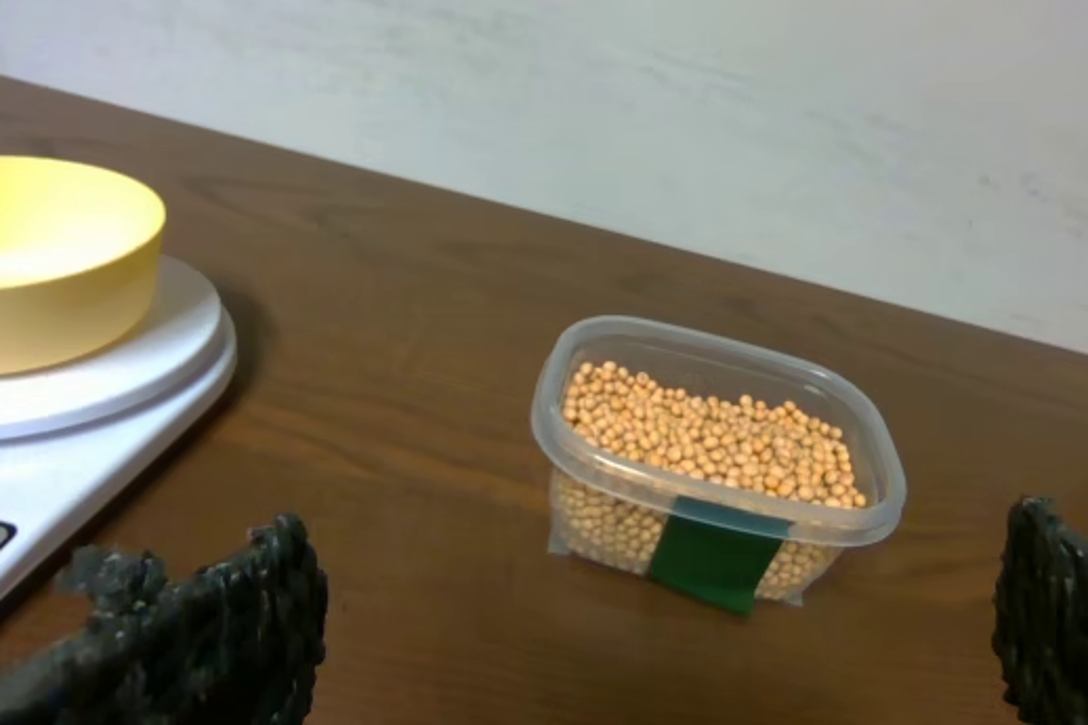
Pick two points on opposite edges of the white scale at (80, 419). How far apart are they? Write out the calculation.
Actual span ≈ 5.5 cm
Edge pixels: (26, 375), (126, 483)
Apparent span = sqrt((126 - 26)^2 + (483 - 375)^2) = 147 px
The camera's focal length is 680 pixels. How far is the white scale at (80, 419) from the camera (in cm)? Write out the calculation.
Depth = focal length * actual span / apparent span = 680 * 5.5 / 147 = 25.4 cm
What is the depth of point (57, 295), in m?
0.242
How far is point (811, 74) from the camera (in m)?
0.547
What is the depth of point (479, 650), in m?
0.255
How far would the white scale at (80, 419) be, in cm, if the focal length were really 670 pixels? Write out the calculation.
Depth = focal length * actual span / apparent span = 670 * 5.5 / 147 = 25.1 cm
